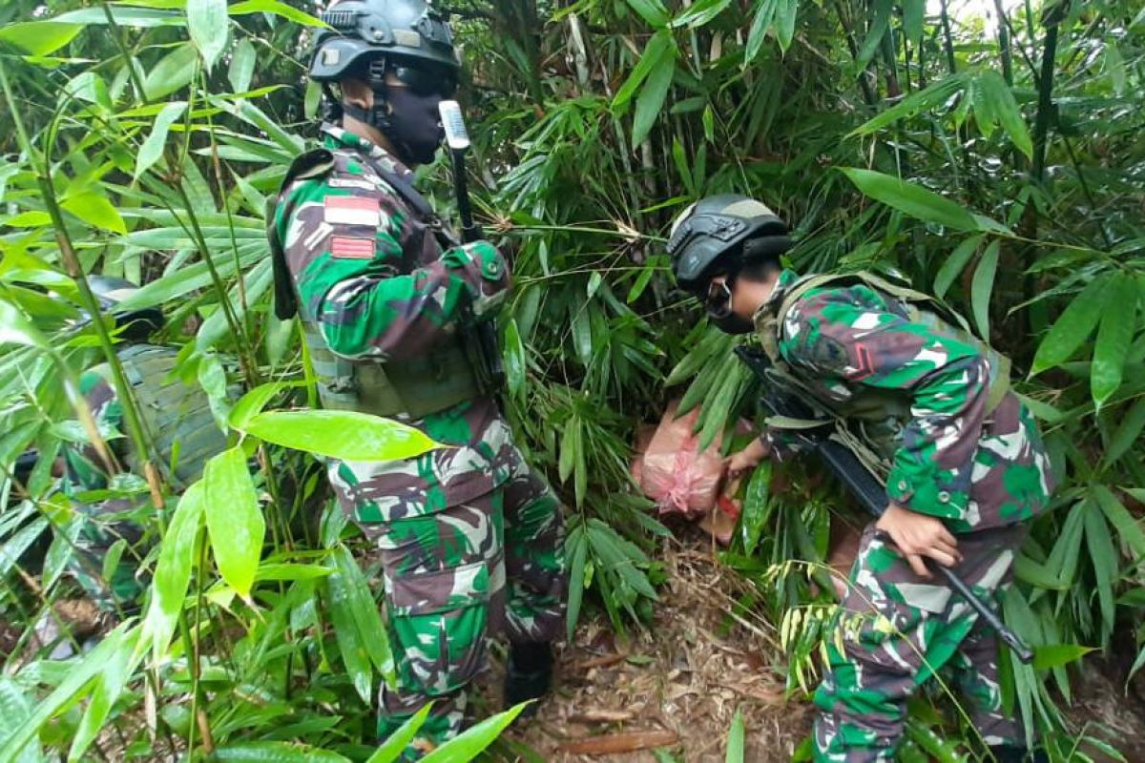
true width of the pink plastic bag = 0.30 m.
depth order the assault rifle at (863, 485) vs the pink plastic bag - farther = The pink plastic bag.
the black helmet at (722, 238) depth (from camera) = 1.59 m.
